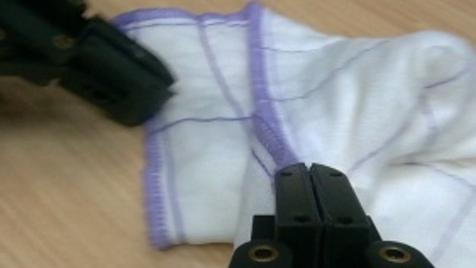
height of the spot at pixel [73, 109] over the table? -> 0.0 cm.
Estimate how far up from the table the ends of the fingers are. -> 3.6 cm.
